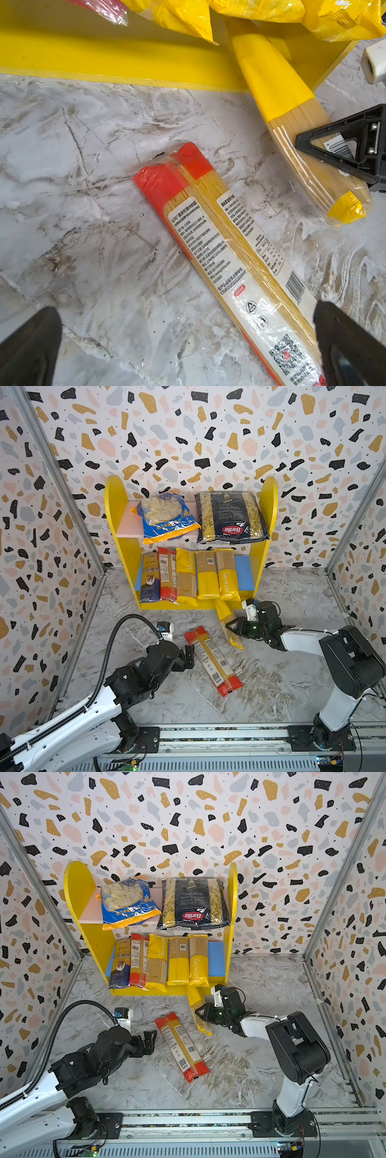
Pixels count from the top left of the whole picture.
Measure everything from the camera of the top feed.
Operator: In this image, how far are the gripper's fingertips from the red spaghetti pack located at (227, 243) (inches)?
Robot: 6.5 inches
